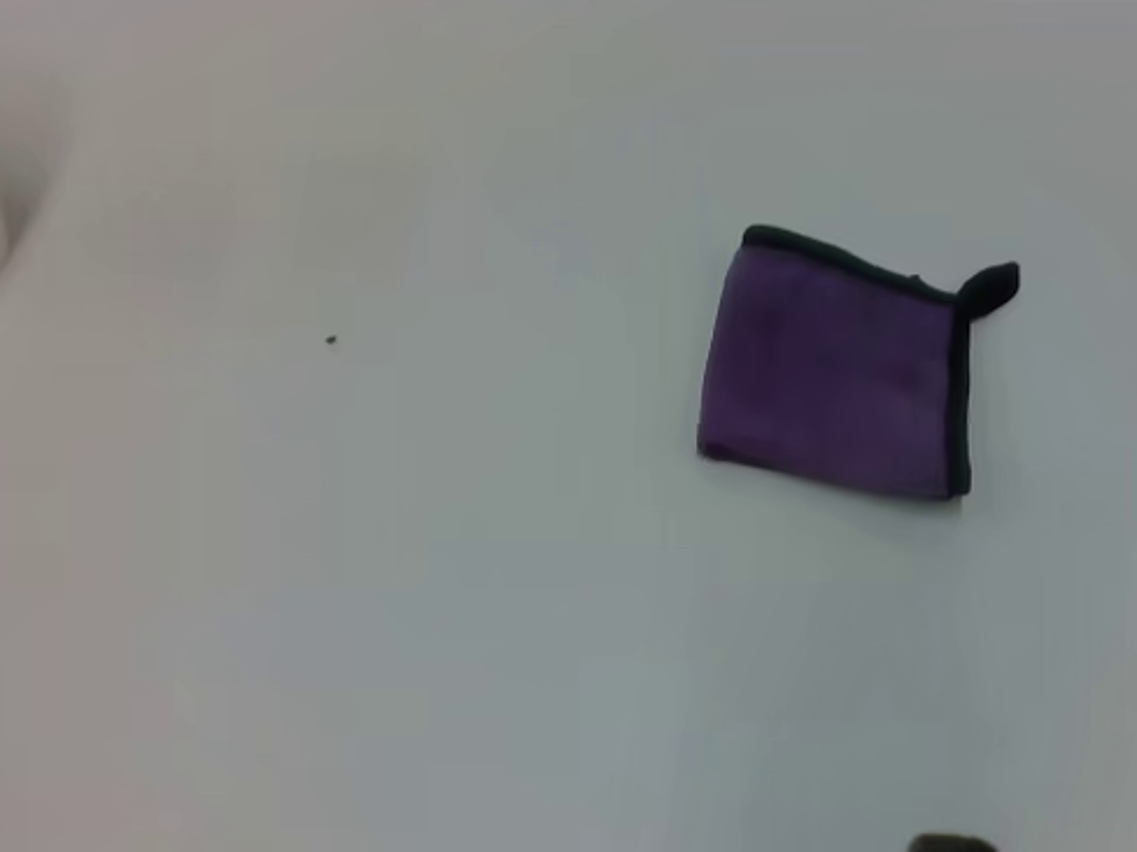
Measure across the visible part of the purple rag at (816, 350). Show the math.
Physical size: about 10.7 cm
Edges: (716, 329), (967, 383)
Size in pixels = sqrt((967 - 716)^2 + (383 - 329)^2) = 257 px
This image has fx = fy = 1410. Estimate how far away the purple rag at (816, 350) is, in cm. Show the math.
Depth = focal length * physical size / size in pixels = 1410 * 10.7 / 257 = 58.7 cm
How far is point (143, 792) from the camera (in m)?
0.488
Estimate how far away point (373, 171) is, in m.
0.627
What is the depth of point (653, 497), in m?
0.564
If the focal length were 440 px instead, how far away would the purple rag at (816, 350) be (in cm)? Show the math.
Depth = focal length * physical size / size in pixels = 440 * 10.7 / 257 = 18.3 cm
